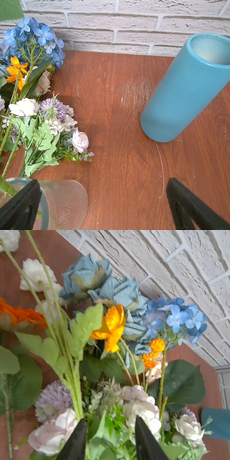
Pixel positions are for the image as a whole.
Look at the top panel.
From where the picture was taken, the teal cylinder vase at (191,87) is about 18.2 cm away.
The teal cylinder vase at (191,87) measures 8.0 cm across.
